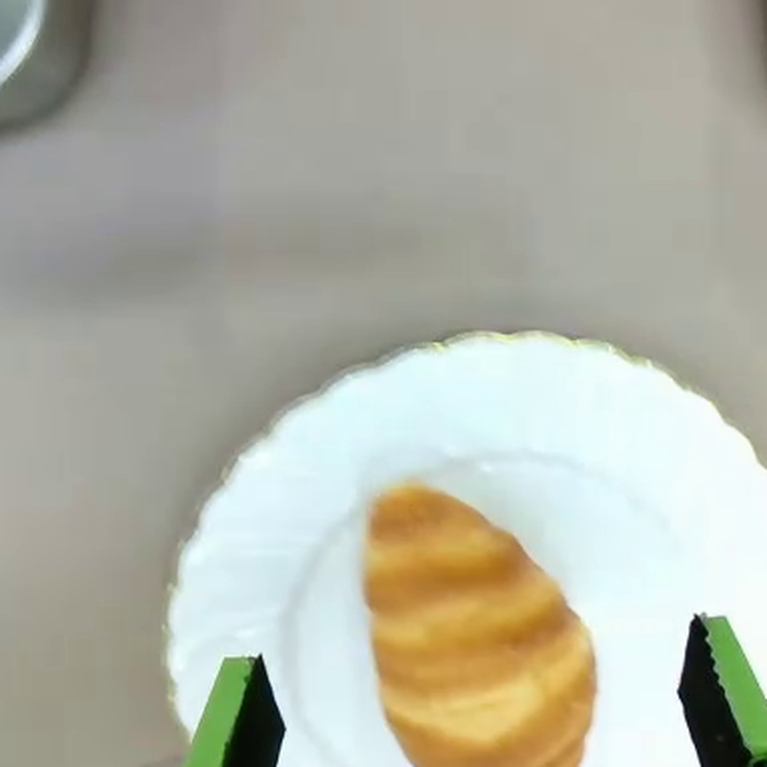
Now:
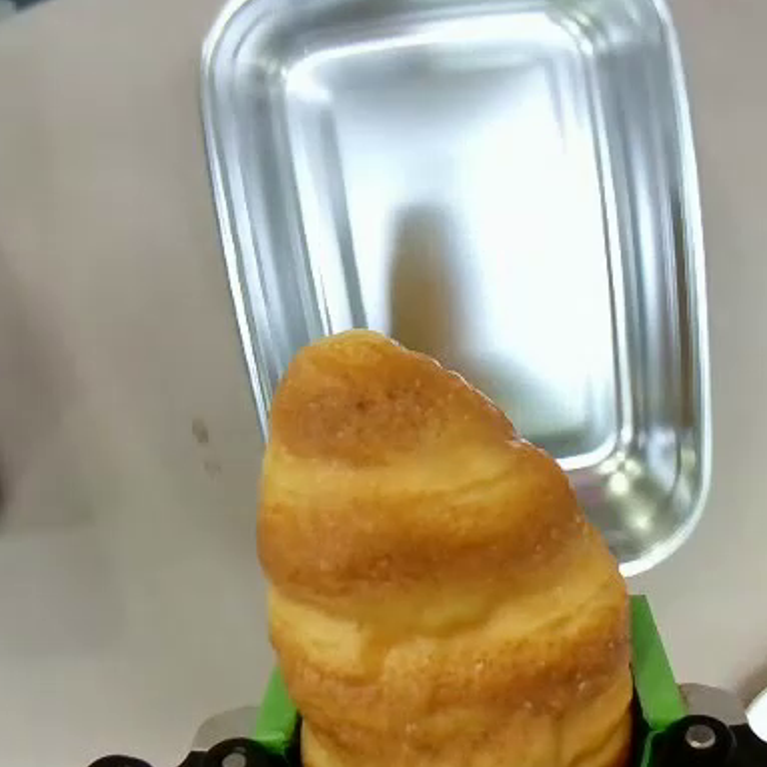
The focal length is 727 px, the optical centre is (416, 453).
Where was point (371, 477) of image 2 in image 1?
moved
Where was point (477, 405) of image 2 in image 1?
moved
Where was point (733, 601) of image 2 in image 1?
[212, 294]
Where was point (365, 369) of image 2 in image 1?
moved
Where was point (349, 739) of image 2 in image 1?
moved
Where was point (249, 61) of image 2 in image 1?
out of view
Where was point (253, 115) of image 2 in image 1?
out of view
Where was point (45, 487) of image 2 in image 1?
out of view
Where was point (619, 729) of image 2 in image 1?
on the gripper
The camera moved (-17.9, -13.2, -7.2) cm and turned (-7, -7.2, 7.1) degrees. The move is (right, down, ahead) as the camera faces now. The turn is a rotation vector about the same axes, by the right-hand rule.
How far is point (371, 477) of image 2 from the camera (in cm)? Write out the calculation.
Same point in image 1: it moved, so can't triangulate
Estimated depth ≈ 9.5 cm
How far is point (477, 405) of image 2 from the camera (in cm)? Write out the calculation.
Same point in image 1: it moved, so can't triangulate
Estimated depth ≈ 10.1 cm
